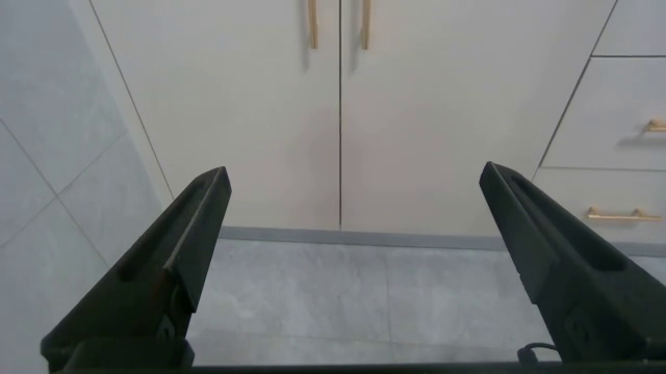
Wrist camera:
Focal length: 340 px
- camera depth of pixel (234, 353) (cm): 74.7
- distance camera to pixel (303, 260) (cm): 95.0
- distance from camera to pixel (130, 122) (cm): 68.7
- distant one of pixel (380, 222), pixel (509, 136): pixel (380, 222)
